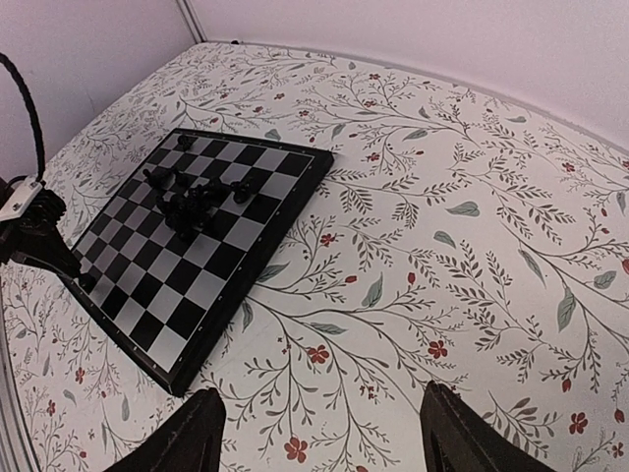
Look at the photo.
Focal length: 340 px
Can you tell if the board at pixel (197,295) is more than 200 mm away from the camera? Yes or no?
yes
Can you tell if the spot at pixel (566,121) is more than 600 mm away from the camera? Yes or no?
no
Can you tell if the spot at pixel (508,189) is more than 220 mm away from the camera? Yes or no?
yes
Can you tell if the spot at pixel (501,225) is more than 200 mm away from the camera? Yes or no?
yes
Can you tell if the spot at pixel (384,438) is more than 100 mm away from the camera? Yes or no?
yes
